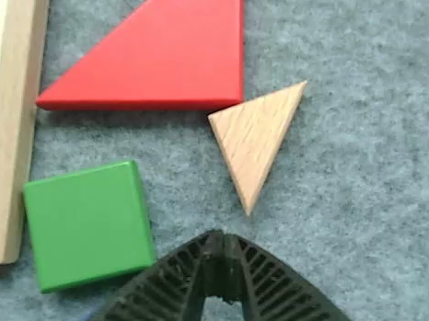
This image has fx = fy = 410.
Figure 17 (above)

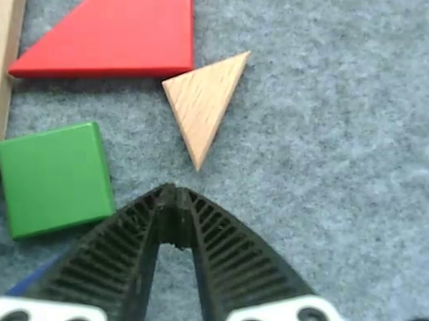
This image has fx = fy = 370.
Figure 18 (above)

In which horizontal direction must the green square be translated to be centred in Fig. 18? right
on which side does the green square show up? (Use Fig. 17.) left
